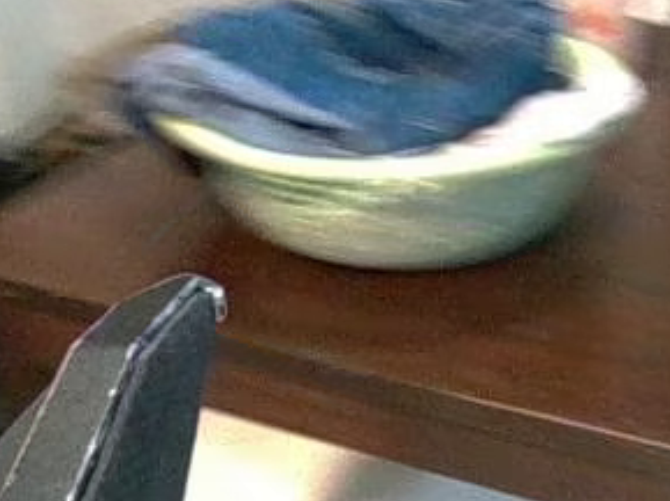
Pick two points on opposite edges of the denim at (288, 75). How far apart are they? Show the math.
Physical size ≈ 26.8 cm
Edge pixels: (125, 85), (551, 60)
Size in pixels = √((551 - 125)² + (85 - 60)²) = 427 px
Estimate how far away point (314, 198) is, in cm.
51.7
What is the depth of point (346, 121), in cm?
56.3
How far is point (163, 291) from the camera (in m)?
0.10
